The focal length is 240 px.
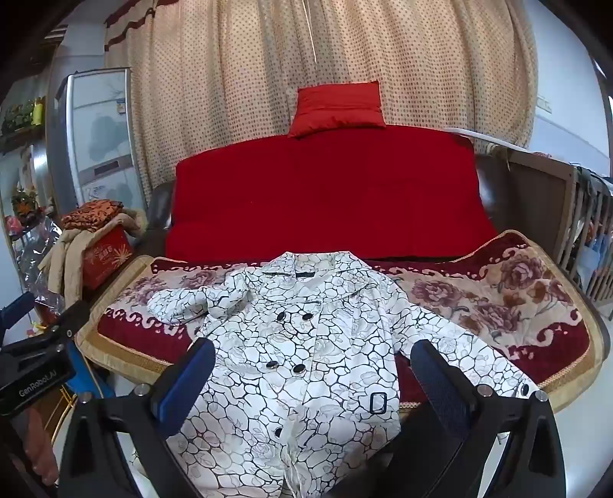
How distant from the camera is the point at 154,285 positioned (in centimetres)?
78.2

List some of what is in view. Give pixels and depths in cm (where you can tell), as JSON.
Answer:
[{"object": "sofa seat", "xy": [517, 306]}, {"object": "white crackle-print coat", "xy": [306, 344], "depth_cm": 44.9}]

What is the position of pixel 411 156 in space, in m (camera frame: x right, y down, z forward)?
(0.397, -0.444, 0.782)

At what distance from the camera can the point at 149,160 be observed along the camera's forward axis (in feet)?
3.907

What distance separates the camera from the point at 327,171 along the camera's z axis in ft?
2.843

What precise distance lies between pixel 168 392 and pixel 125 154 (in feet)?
5.600

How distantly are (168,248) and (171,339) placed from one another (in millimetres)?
647

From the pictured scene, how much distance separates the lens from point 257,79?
0.922 m

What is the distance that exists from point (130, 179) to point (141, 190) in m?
0.127

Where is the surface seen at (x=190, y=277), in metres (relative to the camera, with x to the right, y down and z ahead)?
(-0.453, 0.031, 0.808)

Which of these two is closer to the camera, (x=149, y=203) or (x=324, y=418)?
(x=324, y=418)

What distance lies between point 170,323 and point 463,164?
3.904 ft

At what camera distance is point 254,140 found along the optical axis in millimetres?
955

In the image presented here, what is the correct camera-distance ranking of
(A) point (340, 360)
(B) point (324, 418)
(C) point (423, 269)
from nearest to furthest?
(B) point (324, 418) < (A) point (340, 360) < (C) point (423, 269)

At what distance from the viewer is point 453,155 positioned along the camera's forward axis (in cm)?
75.4

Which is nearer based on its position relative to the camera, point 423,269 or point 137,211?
point 423,269

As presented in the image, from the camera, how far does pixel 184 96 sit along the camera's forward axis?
962 mm

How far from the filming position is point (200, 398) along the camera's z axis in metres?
0.318
